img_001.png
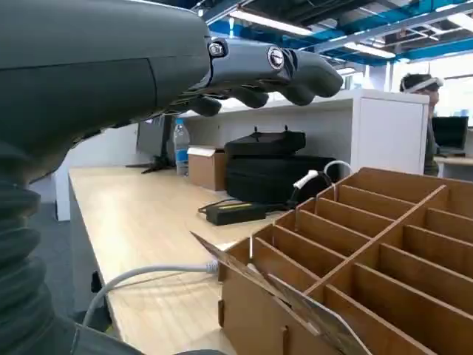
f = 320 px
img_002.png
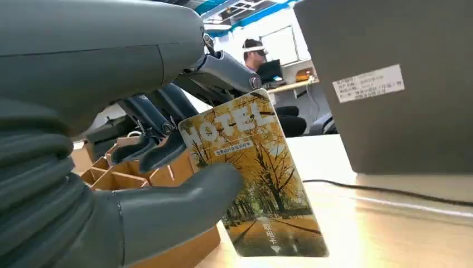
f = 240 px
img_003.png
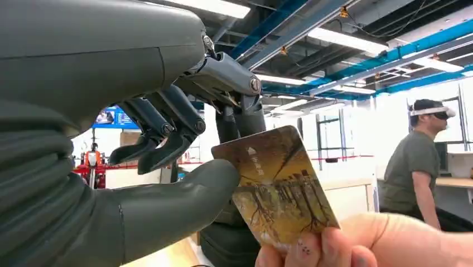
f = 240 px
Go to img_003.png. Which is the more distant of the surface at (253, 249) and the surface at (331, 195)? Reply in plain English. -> The surface at (253, 249) is further away.
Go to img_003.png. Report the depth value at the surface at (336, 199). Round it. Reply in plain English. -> The surface at (336, 199) sits about 44 cm away.
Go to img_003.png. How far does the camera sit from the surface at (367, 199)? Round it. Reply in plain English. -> Somewhere near 46 cm.
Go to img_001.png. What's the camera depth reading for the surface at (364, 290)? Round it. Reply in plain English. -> The camera is 19 cm from the surface at (364, 290).
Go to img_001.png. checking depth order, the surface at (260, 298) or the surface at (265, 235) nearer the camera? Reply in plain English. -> Going with the surface at (260, 298).
